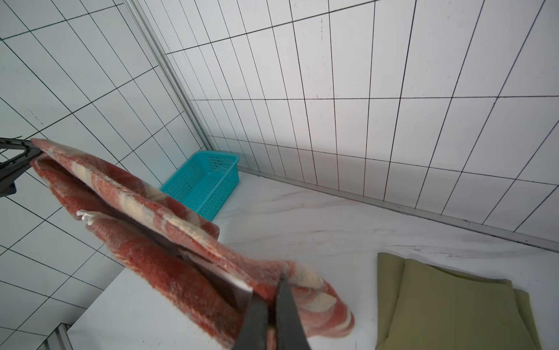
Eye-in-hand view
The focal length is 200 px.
How far from the camera would you say the point at (78,271) is? Reply in plain English.
Answer:
Relative to the camera, the point at (78,271) sits at a depth of 23.8 in.
depth check: the point at (102,73) beyond the point at (140,139)? Return a boolean.
Answer:
false
For the log: distance between the point at (263,305) and the point at (164,183)? Reply in plain English.
Answer:
Between the point at (263,305) and the point at (164,183), the distance is 31.8 in.
For the point at (74,297) and the point at (263,305), whose distance to the camera is larger? Reply in plain English.
Answer:
Of the point at (74,297) and the point at (263,305), the more remote from the camera is the point at (74,297).
